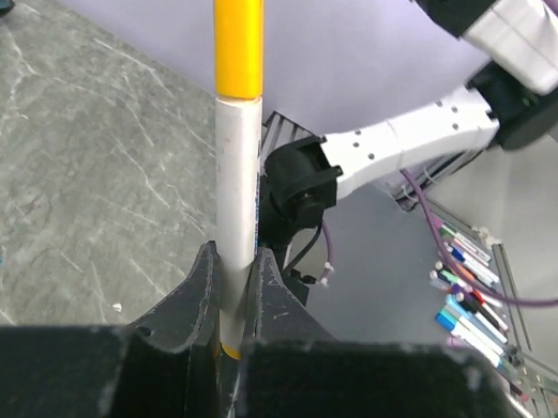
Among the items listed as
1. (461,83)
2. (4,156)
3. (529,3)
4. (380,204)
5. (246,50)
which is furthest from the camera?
(380,204)

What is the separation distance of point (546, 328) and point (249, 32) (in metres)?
1.279

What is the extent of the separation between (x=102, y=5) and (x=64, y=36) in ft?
0.414

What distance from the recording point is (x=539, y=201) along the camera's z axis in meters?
0.901

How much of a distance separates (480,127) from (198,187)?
346 millimetres

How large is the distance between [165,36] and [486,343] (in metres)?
0.729

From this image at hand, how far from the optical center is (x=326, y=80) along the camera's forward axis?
72.5cm

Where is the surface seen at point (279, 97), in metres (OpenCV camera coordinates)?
(0.000, -0.202, 0.760)

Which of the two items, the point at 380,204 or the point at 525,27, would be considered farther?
the point at 380,204

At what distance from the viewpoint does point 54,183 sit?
45.1 cm

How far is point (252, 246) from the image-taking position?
12.6 cm

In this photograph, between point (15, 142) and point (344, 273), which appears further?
point (344, 273)

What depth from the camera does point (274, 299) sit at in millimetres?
94

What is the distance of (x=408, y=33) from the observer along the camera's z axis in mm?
654

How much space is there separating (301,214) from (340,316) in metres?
0.170

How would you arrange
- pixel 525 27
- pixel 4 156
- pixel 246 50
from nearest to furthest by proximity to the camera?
pixel 246 50
pixel 525 27
pixel 4 156

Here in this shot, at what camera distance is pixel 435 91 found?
709 mm

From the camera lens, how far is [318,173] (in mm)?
453

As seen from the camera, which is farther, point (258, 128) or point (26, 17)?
point (26, 17)

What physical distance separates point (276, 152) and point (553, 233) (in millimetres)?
776

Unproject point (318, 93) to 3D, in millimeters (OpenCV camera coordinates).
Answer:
(69, -204, 743)

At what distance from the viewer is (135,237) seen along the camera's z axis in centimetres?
46.5

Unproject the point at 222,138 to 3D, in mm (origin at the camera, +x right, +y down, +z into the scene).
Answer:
(-15, -18, 109)
